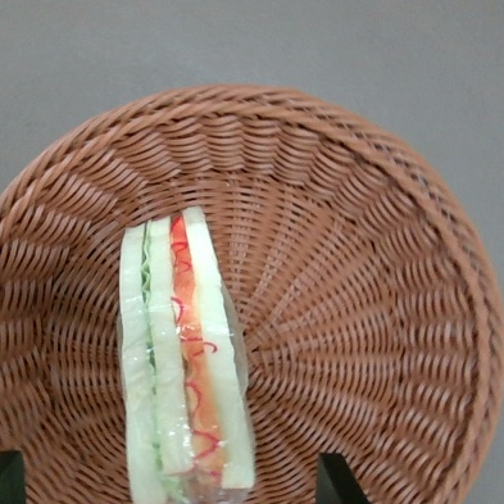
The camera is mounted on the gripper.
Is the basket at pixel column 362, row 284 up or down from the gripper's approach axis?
Up

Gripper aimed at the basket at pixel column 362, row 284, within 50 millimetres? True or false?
False

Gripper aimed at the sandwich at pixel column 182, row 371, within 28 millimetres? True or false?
True

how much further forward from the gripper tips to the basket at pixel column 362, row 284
Roughly 139 millimetres

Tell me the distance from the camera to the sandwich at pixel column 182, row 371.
Roughly 212 millimetres

